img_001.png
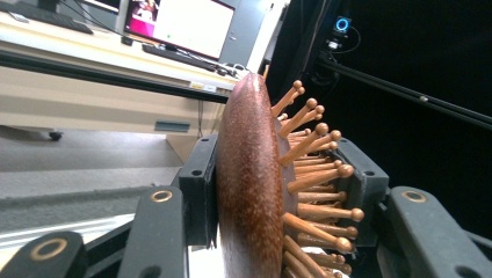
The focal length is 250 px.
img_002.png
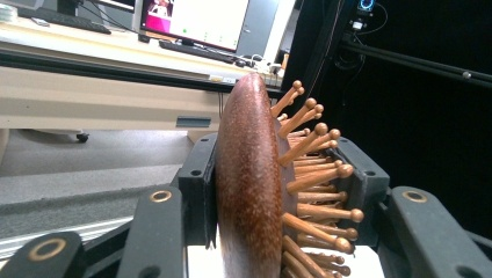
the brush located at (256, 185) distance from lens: 6.8 cm
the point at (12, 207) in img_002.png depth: 104.2 cm
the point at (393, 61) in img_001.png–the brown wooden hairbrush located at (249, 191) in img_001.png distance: 132.4 cm
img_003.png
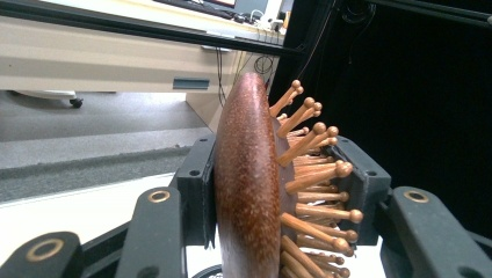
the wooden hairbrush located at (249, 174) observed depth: 6.9 cm
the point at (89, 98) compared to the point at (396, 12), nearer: the point at (396, 12)
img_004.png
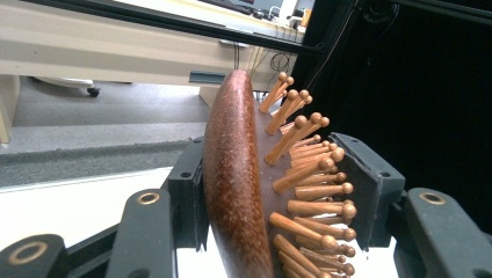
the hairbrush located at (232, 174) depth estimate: 6.9 cm
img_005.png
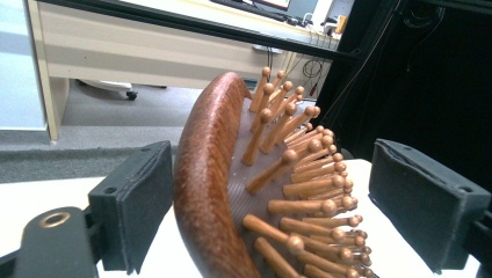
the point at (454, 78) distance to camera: 107.5 cm
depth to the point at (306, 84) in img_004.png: 134.5 cm
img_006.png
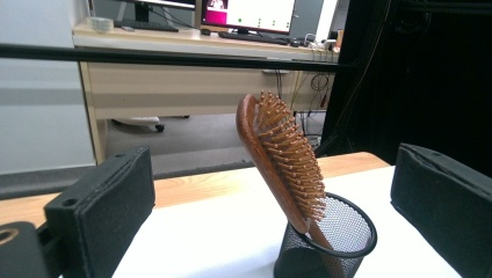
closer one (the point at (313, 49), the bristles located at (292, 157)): the bristles located at (292, 157)
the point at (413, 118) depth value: 134.9 cm
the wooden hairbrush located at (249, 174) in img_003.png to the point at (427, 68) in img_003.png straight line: 126.1 cm
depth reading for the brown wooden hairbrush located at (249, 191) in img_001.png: 6.9 cm
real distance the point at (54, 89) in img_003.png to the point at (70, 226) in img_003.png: 104.5 cm
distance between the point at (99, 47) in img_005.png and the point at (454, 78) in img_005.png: 152.5 cm
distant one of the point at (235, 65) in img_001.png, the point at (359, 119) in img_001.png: the point at (235, 65) in img_001.png
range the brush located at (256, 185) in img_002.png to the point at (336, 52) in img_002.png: 140.4 cm
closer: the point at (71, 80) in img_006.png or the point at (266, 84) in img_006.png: the point at (71, 80) in img_006.png
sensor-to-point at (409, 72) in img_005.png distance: 124.9 cm
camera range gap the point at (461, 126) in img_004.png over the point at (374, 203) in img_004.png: 92.5 cm
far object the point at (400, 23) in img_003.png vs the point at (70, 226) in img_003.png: the point at (400, 23) in img_003.png
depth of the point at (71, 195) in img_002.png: 119.2 cm
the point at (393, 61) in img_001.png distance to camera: 114.7 cm
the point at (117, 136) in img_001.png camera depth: 187.9 cm
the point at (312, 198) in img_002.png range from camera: 8.9 cm
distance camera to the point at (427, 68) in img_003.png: 103.7 cm
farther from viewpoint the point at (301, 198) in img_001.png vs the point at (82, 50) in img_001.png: the point at (82, 50) in img_001.png
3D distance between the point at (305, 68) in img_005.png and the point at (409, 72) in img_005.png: 54.5 cm
